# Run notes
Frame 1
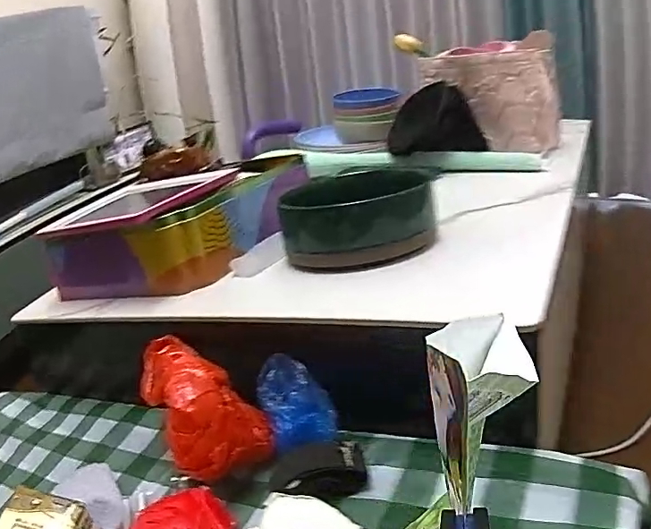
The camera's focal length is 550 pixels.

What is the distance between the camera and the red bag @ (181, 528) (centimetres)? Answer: 31.0 centimeters
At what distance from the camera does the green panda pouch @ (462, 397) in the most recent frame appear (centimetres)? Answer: 10.9 centimeters
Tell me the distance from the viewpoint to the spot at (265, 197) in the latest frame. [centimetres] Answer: 57.1 centimeters
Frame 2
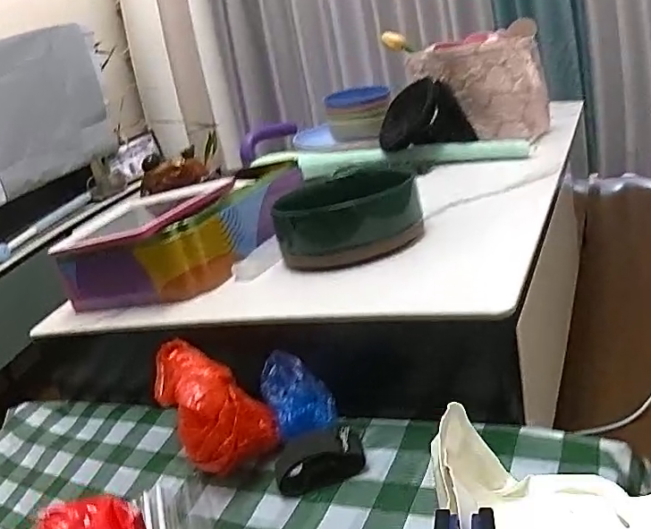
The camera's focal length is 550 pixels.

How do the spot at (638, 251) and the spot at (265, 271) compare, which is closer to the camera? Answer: the spot at (265, 271)
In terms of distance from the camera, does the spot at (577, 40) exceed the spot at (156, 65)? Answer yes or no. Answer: no
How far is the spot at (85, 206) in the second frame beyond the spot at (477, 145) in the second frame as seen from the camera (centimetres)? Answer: 102.6 centimeters
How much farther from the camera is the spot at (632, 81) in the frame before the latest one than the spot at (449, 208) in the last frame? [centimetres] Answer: 115.2 centimeters
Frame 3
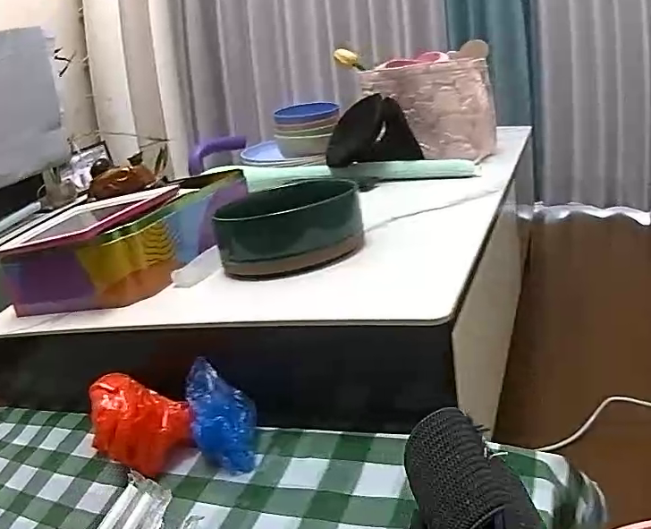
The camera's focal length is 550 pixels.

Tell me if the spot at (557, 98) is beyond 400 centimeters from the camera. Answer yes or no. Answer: no
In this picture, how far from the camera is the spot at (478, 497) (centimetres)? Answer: 10.4 centimeters
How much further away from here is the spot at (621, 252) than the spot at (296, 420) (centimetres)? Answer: 108.7 centimeters
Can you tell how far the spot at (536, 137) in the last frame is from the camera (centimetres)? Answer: 199.6 centimeters
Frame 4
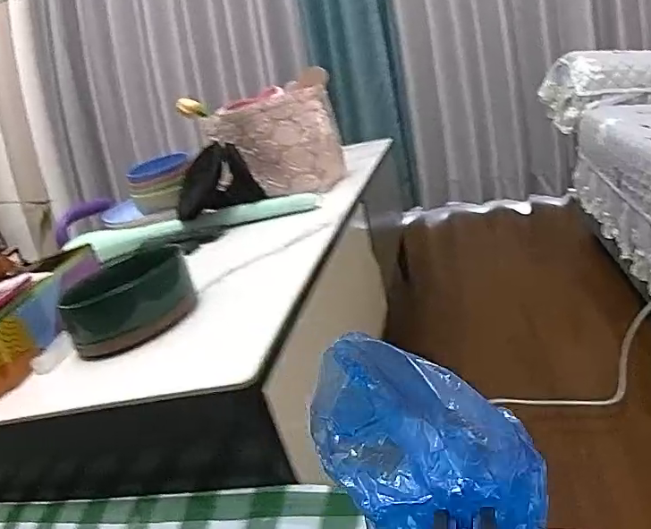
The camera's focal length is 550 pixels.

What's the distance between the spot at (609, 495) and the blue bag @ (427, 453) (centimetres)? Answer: 69.2 centimeters
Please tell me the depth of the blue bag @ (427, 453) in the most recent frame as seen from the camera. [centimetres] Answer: 11.9 centimeters
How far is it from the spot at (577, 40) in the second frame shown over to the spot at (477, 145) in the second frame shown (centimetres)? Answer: 139.0 centimeters
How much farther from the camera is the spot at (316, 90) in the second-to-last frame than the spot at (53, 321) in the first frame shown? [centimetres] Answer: 168.7 centimeters
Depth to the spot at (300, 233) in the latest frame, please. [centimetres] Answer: 70.7 centimeters
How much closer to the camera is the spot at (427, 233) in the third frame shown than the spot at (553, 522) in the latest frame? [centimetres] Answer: 9.3 centimeters
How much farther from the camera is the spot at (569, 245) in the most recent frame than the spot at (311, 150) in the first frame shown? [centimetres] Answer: 63.6 centimeters
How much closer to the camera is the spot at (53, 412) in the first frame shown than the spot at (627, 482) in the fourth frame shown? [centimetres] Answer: 9.3 centimeters
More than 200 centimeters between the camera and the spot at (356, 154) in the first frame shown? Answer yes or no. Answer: no
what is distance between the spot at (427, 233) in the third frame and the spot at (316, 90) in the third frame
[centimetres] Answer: 184.0 centimeters
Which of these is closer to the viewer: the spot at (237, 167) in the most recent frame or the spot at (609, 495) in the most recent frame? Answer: the spot at (609, 495) in the most recent frame
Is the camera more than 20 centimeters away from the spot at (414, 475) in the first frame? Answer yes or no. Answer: yes
